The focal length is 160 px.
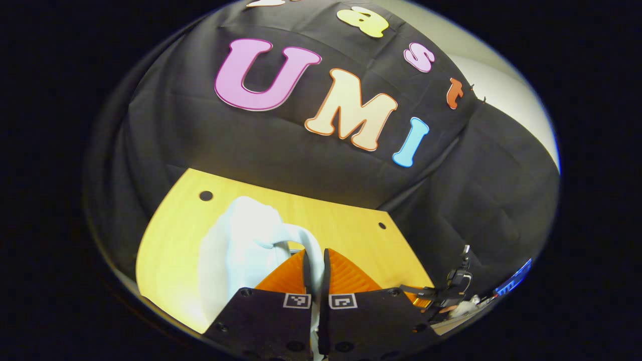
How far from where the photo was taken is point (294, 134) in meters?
0.516

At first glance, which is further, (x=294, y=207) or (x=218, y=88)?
(x=294, y=207)

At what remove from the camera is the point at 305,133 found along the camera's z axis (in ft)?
1.709

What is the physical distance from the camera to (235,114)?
0.413 m

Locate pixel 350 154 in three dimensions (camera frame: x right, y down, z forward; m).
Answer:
(0.121, -0.133, 0.624)

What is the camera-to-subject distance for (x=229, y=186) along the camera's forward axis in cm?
56.0

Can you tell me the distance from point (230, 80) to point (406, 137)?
0.756m

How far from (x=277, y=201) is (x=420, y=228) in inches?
37.54

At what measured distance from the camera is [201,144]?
0.450 m

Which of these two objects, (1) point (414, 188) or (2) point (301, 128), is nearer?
(2) point (301, 128)

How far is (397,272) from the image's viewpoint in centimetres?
50.8

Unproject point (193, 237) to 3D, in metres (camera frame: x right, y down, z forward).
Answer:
(-0.352, 0.170, 0.318)

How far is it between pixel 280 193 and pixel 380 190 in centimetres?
52.6

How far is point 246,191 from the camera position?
1.919ft

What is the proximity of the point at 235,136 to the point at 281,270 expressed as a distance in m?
0.519

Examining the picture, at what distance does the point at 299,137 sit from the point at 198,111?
37.7cm

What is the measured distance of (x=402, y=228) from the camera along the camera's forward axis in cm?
93.3

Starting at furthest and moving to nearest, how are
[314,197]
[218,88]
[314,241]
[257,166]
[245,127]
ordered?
[314,197]
[257,166]
[245,127]
[218,88]
[314,241]

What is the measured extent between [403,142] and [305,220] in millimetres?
603

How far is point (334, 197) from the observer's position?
0.790 metres

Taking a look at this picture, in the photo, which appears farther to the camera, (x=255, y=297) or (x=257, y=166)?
(x=257, y=166)

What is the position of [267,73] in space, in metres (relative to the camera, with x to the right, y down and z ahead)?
(-0.157, -0.363, 0.346)

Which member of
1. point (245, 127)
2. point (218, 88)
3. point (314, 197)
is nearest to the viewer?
point (218, 88)
